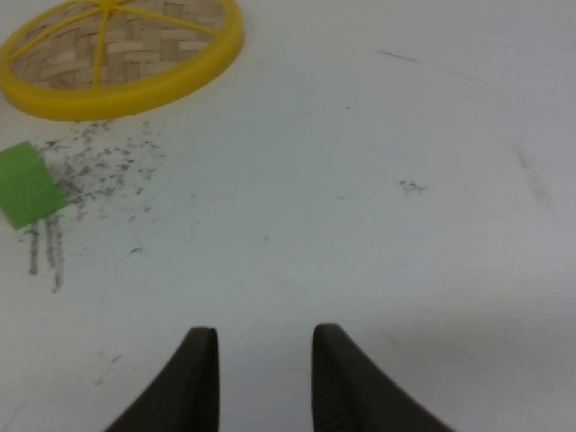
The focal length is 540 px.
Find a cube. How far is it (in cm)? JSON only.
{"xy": [14, 173], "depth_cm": 31.8}
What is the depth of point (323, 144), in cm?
34.9
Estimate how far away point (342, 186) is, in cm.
31.7
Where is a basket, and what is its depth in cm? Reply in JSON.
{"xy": [107, 57], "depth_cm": 42.6}
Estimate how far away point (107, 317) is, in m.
0.27
